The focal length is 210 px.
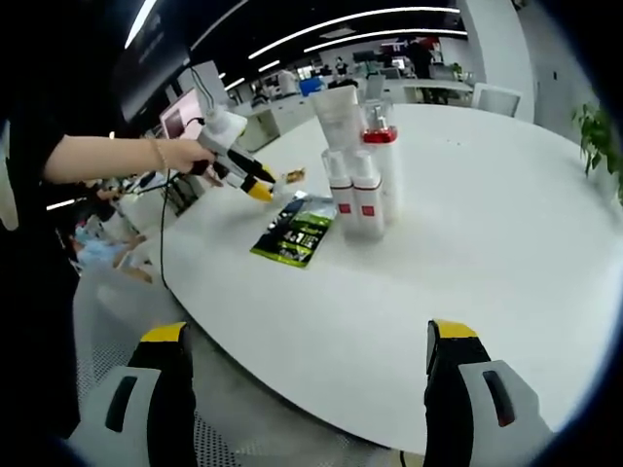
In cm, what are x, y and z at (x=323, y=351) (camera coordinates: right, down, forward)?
(1.5, 11.6, 18.0)

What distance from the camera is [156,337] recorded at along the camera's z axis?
0.239 ft

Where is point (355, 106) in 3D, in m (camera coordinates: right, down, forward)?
(0.054, -0.146, 0.198)

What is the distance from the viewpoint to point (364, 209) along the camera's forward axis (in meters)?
0.233

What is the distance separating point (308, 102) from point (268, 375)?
2.851 meters

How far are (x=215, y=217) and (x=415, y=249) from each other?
43.8cm

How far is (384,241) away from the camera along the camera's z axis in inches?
10.13

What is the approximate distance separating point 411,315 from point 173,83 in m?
0.997

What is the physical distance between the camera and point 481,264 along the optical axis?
179 millimetres

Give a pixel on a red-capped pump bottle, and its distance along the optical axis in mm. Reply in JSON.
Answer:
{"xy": [379, 145], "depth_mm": 208}

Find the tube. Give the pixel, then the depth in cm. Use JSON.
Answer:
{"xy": [341, 112], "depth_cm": 21.1}

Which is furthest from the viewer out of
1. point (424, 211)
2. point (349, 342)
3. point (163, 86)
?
point (163, 86)

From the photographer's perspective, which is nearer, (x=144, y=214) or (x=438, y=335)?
(x=438, y=335)

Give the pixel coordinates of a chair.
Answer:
(496, 98)

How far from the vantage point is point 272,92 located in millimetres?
4211

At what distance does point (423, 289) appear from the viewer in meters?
0.191

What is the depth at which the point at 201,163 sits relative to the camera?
1.103ft

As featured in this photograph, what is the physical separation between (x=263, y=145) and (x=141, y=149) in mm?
3864

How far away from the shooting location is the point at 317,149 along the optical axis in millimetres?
587

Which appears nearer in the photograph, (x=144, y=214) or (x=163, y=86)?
(x=163, y=86)
